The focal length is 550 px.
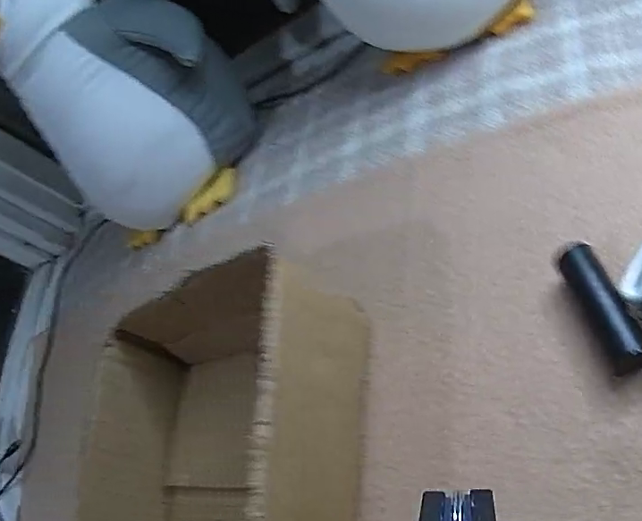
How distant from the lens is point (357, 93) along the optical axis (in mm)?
386

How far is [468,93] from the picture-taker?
30.4 centimetres

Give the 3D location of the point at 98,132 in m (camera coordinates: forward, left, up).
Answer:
(0.410, 0.180, 0.106)

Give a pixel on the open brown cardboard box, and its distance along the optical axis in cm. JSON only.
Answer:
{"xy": [310, 389], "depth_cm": 21.4}

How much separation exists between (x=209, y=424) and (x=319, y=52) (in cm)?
31.2

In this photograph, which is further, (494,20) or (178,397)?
(178,397)

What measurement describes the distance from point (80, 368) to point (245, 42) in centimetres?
35.3

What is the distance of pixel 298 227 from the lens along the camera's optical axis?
34.9 centimetres

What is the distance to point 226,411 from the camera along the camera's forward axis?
30.6 centimetres

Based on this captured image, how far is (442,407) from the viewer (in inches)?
8.59

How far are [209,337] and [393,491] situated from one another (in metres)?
0.151

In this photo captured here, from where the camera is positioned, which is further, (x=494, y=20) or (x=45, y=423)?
(x=45, y=423)

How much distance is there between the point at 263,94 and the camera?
49.1 cm

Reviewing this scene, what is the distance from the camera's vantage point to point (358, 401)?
9.40 inches

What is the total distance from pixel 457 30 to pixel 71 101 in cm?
28.8

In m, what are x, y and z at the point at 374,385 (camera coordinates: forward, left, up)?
(0.249, -0.024, -0.057)

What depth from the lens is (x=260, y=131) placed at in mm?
461

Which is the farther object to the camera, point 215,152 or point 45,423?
point 45,423
